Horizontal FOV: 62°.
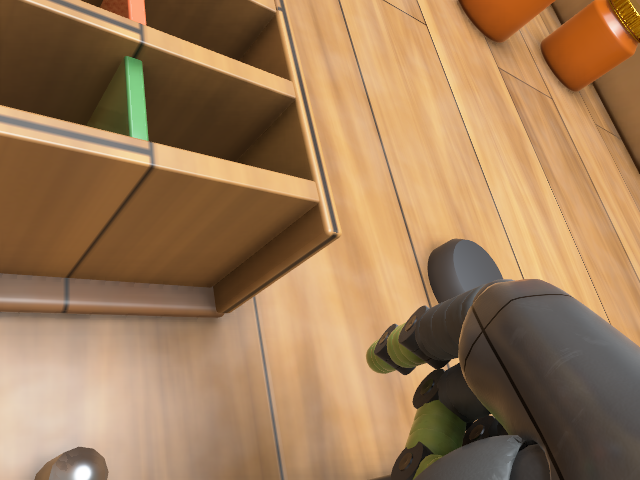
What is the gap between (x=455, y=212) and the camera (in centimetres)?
43.3

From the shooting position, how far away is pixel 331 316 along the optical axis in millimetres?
294

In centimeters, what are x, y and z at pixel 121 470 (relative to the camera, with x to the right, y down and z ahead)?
(-7.2, 8.4, 19.3)

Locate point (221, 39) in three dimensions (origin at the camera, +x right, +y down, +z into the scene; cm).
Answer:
(-4.3, -8.9, 23.4)

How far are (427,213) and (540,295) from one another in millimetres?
287

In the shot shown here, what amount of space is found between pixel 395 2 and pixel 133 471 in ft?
1.669

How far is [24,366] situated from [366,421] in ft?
0.537

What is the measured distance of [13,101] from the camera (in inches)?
7.09

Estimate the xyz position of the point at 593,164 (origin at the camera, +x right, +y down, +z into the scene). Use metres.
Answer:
(0.380, -0.105, 0.737)

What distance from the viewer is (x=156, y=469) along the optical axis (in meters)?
0.201

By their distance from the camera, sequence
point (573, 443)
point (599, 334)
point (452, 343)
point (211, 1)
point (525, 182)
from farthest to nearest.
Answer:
point (525, 182) > point (211, 1) > point (452, 343) > point (599, 334) > point (573, 443)

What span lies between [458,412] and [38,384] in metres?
0.146

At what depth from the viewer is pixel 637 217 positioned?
75.6 cm

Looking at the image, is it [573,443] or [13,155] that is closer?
[573,443]

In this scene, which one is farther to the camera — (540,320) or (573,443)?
(540,320)

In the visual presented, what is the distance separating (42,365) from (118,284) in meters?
0.041

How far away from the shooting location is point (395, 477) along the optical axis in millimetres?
158

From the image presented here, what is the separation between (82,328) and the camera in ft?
0.680

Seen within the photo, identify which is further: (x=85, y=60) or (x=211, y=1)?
(x=211, y=1)

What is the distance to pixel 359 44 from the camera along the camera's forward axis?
459 mm

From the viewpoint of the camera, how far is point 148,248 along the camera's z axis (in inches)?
7.66

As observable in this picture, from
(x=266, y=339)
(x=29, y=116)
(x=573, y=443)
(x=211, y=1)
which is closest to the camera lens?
(x=573, y=443)

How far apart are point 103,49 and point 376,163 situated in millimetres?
250
